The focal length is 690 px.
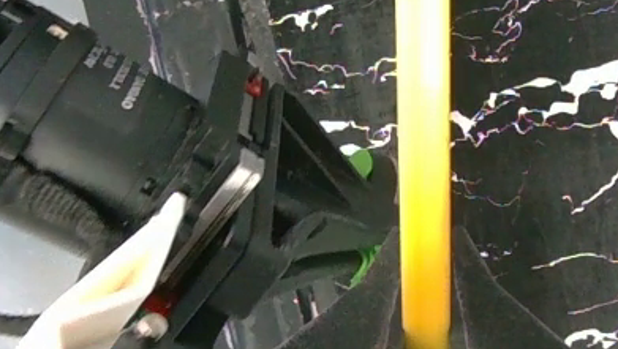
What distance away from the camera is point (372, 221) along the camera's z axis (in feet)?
0.831

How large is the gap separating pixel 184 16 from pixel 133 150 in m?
0.274

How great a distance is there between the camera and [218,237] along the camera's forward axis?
178mm

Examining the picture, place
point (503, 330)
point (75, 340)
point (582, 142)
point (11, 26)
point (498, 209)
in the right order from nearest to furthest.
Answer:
point (503, 330) → point (75, 340) → point (11, 26) → point (582, 142) → point (498, 209)

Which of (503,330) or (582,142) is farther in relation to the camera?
(582,142)

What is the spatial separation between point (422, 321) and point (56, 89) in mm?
131

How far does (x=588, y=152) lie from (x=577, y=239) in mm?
46

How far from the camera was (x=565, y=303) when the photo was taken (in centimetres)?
34.3

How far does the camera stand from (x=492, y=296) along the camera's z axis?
98mm

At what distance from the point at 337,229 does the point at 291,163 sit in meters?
0.030

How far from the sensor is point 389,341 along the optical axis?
84 mm

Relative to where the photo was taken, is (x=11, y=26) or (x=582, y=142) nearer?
(x=11, y=26)

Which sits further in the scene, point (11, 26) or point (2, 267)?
point (2, 267)

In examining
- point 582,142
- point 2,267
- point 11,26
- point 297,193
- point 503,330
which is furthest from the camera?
point 2,267

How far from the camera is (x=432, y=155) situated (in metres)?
0.080

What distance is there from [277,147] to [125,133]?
4.6 centimetres

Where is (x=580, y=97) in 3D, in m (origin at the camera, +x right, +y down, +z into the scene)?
(0.130, -0.037, 0.312)

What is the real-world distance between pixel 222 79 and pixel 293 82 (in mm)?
199

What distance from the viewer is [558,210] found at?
332 millimetres

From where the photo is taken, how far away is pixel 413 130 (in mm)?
80

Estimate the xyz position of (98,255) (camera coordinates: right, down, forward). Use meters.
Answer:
(-0.055, 0.021, 0.197)

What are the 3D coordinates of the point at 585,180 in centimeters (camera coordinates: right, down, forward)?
(13.6, 0.3, 32.0)

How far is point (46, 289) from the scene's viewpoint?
0.597 meters
